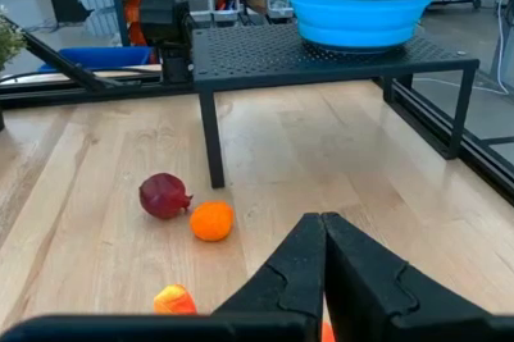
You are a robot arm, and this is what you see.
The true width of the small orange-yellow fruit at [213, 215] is 4.2 cm.
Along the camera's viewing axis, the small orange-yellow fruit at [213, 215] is 40.7 cm out.
